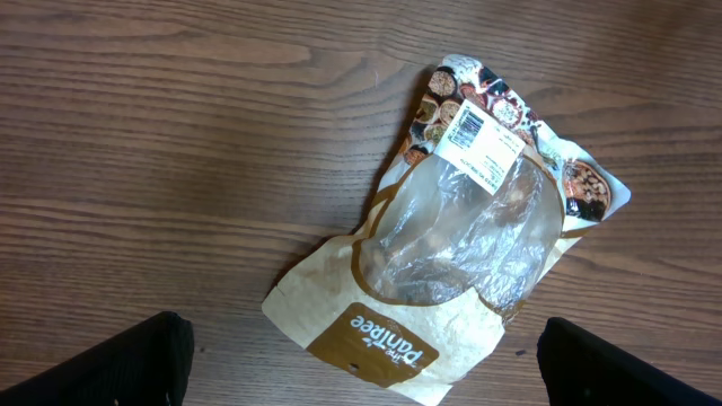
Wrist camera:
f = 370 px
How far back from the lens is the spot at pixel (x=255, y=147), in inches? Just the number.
10
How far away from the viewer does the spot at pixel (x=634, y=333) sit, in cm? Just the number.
30
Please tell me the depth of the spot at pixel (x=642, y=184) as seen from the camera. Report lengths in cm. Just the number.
29
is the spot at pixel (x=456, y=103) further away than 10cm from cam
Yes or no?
Yes.
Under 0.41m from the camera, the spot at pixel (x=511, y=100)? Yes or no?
Yes.
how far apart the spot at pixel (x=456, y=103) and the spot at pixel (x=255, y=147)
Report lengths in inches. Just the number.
5
